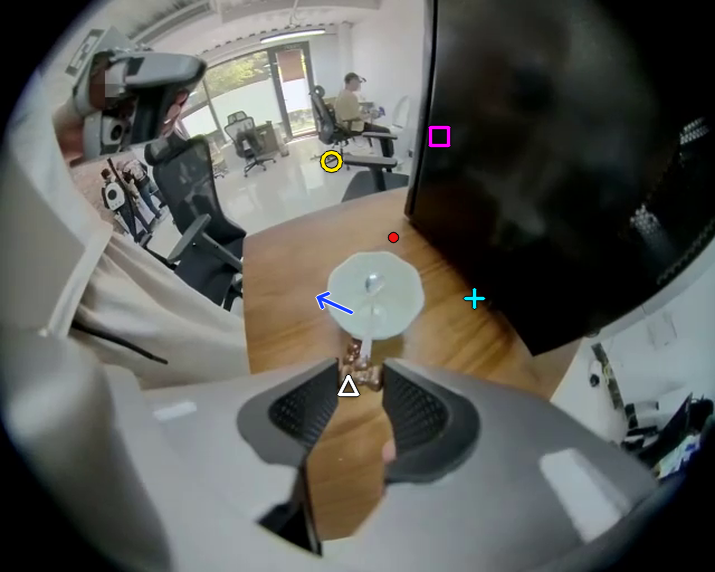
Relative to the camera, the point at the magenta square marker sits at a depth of 18.5 cm.
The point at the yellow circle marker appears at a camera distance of 219.8 cm.
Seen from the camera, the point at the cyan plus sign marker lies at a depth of 25.6 cm.
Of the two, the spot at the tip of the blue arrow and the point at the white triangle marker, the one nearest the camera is the point at the white triangle marker.
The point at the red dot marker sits 34.2 cm from the camera.
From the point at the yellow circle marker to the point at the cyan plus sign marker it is 274.0 cm.
